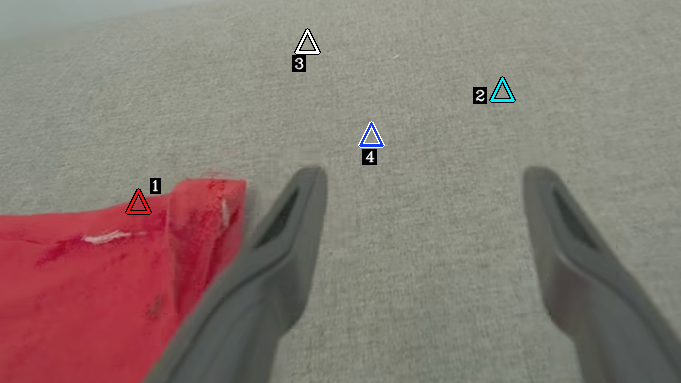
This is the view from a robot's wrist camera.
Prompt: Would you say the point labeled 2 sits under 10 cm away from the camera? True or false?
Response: False

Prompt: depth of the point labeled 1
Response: ~21.8 cm

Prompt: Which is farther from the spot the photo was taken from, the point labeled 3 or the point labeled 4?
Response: The point labeled 3

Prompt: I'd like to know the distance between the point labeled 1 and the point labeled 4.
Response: ~10.2 cm

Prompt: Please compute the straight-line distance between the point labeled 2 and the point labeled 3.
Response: ~12.9 cm

